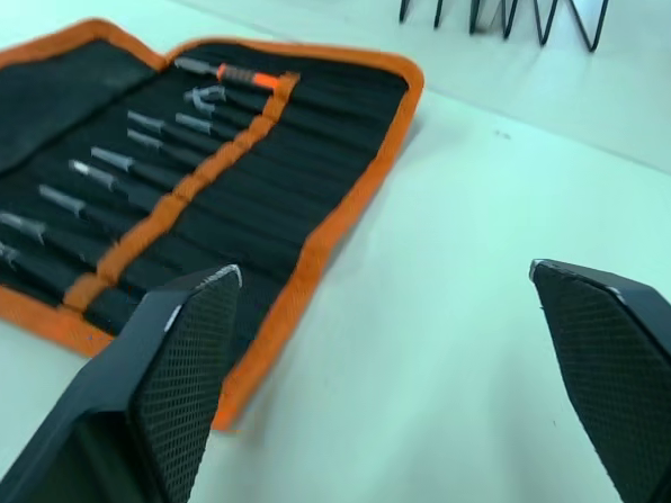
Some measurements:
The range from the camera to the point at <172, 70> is 10.5 inches.
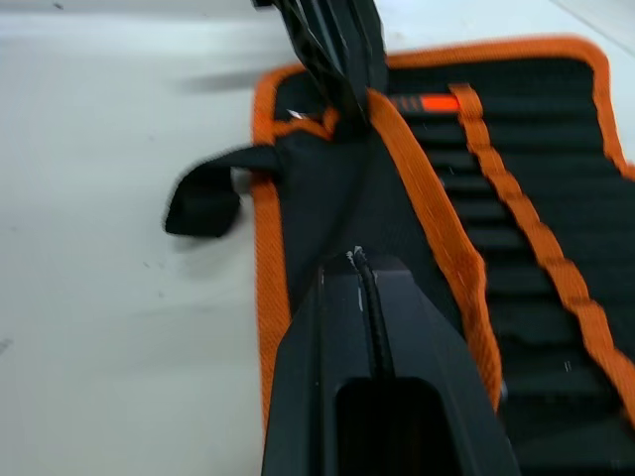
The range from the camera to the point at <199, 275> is 4.8 inches.
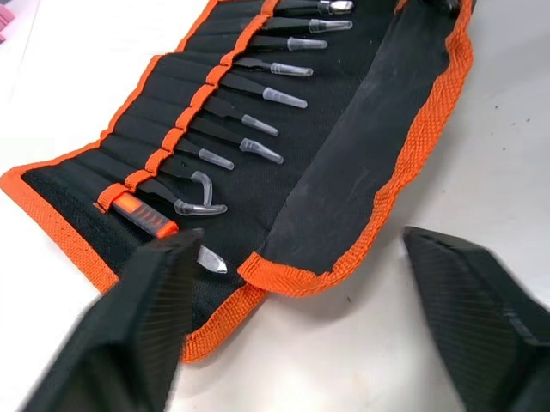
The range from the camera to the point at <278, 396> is 4.2 inches.
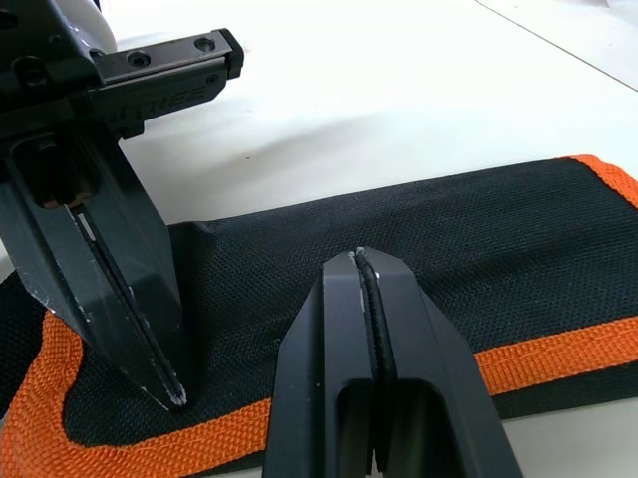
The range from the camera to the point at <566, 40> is 8.7 inches.
